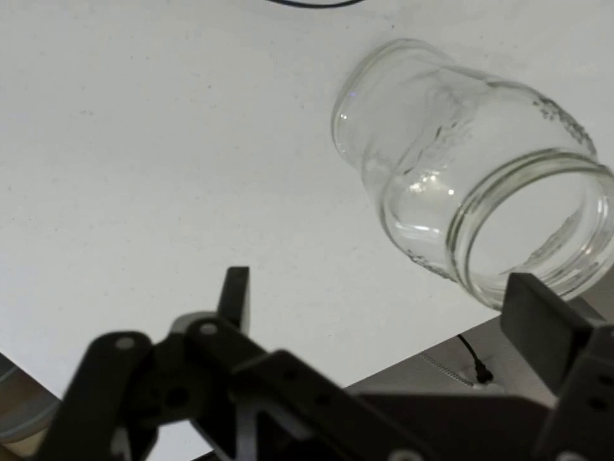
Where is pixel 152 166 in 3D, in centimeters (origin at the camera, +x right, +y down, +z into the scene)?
(-10.0, -4.1, 30.2)

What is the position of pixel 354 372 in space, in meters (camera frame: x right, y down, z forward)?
(0.043, 0.129, 0.428)

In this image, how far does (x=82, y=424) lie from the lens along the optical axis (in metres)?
0.081

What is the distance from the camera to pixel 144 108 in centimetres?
28.2

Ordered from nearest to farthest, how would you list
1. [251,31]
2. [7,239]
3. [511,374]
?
[251,31] < [7,239] < [511,374]

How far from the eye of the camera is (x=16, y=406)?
44.9cm

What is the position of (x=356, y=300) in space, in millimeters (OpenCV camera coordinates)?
(40, 57, 383)

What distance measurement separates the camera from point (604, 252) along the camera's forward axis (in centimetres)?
17.2

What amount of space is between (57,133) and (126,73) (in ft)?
0.191

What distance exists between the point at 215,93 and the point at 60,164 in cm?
10.9

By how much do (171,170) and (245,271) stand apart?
18.2 centimetres

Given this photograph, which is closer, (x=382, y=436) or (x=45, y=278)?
(x=382, y=436)

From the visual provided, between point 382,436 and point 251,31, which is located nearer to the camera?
point 382,436

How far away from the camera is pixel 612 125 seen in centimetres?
33.4

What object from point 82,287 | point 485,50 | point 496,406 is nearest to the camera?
point 496,406

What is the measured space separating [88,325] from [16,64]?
7.66 inches

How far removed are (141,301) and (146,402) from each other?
0.265m

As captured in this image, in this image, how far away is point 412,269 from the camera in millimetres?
373

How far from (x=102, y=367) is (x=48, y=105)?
233 millimetres

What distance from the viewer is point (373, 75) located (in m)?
0.289

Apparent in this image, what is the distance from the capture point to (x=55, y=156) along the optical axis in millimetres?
290

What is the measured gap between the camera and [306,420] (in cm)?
8.0

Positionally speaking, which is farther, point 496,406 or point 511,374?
point 511,374
